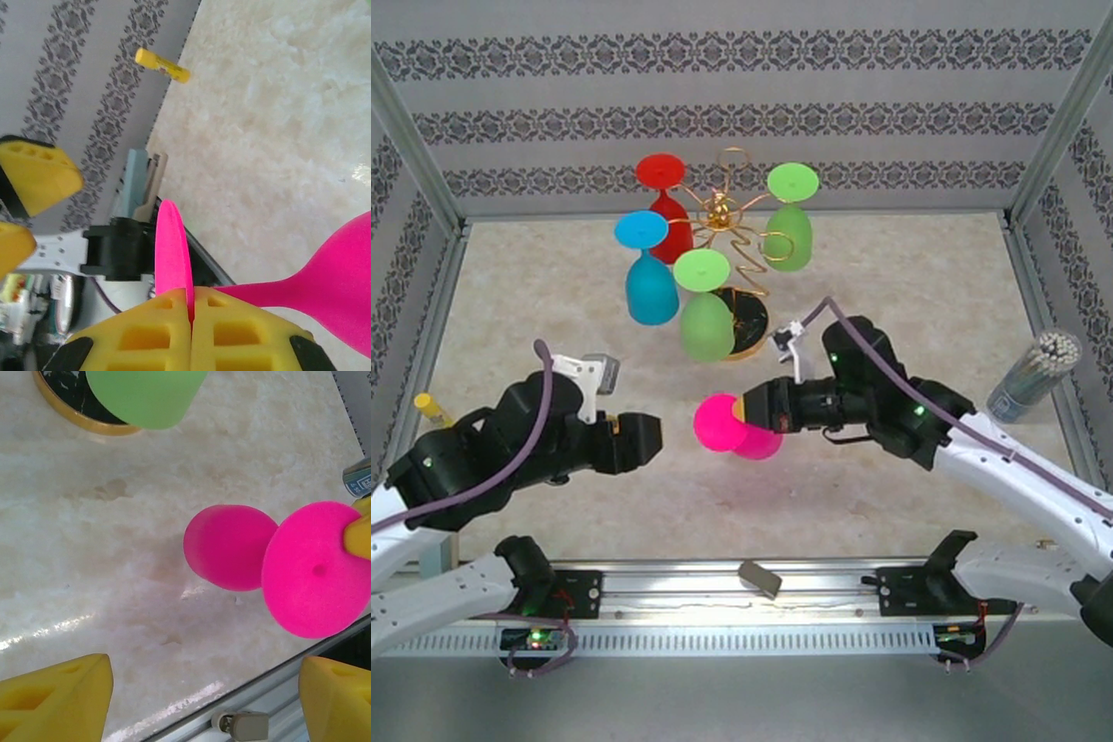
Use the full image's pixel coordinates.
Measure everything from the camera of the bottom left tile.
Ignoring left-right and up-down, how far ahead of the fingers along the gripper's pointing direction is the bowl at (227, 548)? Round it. about 14 cm
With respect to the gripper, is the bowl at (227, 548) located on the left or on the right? right
